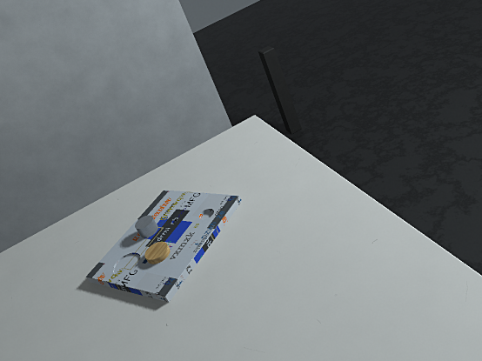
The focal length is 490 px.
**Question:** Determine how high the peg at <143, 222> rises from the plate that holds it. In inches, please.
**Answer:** 0.7

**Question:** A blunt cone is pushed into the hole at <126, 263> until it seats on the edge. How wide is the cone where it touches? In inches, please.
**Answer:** 1.7

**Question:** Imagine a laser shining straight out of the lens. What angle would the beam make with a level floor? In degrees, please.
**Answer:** 32

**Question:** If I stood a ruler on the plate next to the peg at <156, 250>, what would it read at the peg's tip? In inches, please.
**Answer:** 0.3

